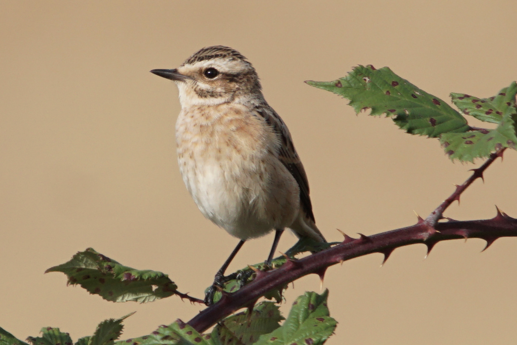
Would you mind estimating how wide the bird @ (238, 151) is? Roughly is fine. That'd be about 5 centimetres.
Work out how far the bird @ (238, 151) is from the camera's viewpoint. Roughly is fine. 44 centimetres from the camera.
